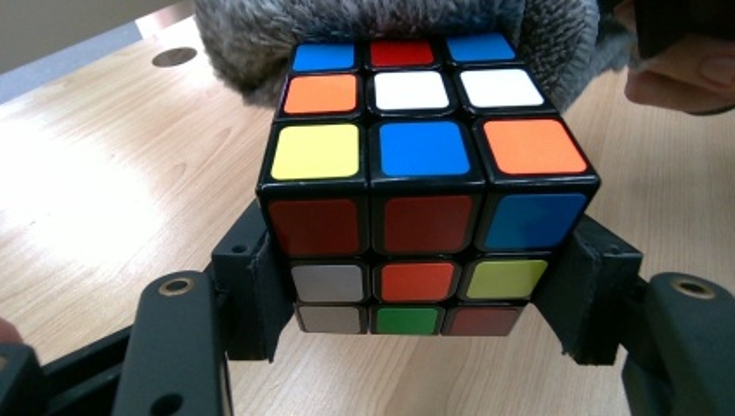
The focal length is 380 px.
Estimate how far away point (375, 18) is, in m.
0.098
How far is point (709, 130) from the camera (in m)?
0.272
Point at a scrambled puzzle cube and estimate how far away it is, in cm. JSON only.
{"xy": [425, 186], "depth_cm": 6.7}
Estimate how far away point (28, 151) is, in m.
0.307
